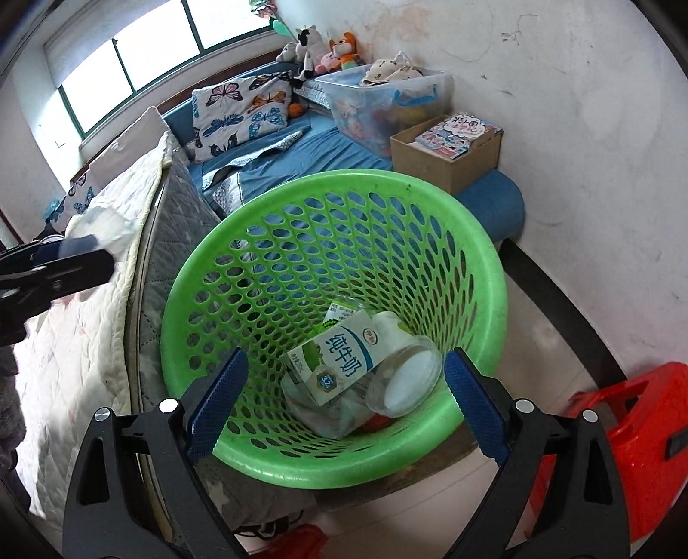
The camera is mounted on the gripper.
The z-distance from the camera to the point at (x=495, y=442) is 6.0 centimeters.
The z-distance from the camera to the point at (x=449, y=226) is 20.4 centimeters.
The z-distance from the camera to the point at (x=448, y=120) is 66.4 centimeters.
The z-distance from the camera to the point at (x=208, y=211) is 51.7 centimeters.
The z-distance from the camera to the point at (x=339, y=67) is 98.7 centimeters.
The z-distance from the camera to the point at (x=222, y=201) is 86.1 centimeters.
